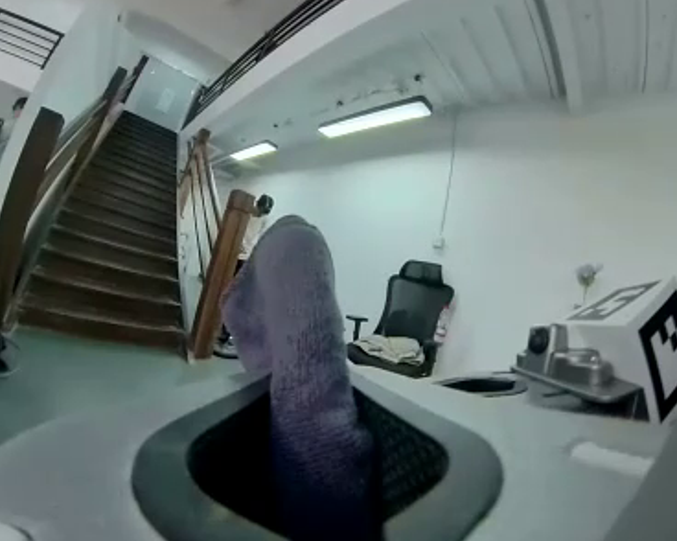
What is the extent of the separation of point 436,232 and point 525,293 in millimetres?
818

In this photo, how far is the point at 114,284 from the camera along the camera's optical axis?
1783mm

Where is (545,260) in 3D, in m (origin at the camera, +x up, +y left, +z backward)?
(0.031, -1.361, -1.618)

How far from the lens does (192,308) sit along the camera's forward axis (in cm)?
216.8

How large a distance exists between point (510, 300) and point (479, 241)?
480 mm

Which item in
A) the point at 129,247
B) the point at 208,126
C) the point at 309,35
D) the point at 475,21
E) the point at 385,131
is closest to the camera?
the point at 475,21

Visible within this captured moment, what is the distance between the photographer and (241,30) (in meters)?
4.66

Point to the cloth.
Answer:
(300, 409)

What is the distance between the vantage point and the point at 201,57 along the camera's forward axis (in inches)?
186.63

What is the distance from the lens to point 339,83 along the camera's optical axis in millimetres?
2221

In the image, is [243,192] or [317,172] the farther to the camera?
[317,172]

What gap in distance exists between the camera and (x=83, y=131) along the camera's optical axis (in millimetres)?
1936

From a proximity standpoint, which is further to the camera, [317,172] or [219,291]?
[317,172]

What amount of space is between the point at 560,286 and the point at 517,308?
0.31 meters

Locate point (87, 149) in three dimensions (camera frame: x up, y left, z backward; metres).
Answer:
(1.293, 2.869, -2.269)

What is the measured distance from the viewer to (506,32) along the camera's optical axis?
125.6cm

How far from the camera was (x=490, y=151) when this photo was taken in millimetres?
1956

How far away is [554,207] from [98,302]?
3.21m
